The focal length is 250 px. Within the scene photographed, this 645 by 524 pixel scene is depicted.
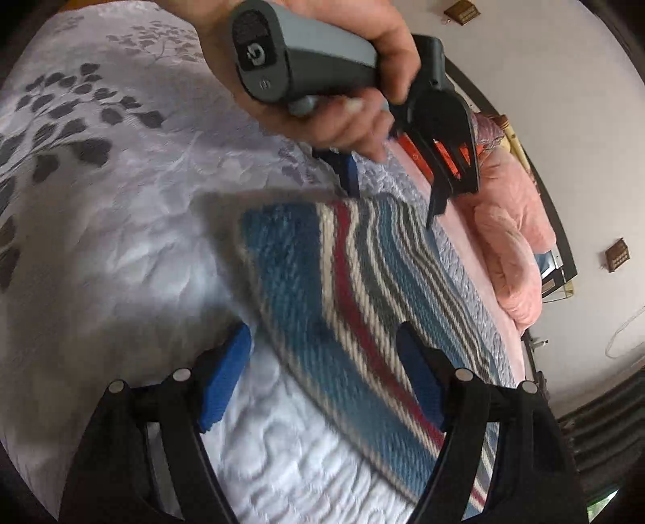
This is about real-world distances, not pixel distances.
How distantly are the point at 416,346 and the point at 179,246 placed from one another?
0.419 feet

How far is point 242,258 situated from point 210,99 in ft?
0.587

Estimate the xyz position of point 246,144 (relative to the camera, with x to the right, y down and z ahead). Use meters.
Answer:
(-0.068, -0.105, 0.189)

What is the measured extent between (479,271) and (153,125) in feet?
2.450

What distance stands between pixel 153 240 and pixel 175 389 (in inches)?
3.34

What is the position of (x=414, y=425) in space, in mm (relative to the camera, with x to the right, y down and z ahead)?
(67, 118, 151)

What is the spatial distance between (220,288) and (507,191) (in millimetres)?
1016

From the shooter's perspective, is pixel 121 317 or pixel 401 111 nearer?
pixel 121 317

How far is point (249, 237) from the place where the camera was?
5.43 inches

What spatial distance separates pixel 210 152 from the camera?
0.529 ft

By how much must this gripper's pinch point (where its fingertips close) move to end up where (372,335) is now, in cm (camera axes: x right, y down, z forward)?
(3.1, 1.1, 3.6)

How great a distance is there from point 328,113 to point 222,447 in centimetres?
17.3

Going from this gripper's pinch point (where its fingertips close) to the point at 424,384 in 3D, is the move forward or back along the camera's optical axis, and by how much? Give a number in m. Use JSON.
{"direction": "back", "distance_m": 0.045}

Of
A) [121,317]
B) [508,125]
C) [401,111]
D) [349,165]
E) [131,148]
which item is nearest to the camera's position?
[121,317]

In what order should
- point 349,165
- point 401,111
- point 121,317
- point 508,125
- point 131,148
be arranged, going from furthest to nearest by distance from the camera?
point 508,125 → point 349,165 → point 401,111 → point 131,148 → point 121,317

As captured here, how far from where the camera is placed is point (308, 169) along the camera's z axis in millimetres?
229

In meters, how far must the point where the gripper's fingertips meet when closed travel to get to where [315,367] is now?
0.023

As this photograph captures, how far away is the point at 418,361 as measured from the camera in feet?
0.305

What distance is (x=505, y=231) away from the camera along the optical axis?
68.9 centimetres

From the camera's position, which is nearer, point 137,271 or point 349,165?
point 137,271

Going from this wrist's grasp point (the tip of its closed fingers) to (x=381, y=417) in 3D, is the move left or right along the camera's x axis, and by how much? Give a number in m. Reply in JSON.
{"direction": "right", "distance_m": 0.037}

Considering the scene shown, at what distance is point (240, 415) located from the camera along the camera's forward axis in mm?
99

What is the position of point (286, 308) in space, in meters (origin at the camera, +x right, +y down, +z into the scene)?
(-0.022, 0.024, 0.139)

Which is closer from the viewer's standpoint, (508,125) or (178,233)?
(178,233)

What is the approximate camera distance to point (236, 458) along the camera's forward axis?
0.086m

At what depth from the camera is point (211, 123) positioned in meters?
0.174

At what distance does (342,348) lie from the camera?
0.495ft
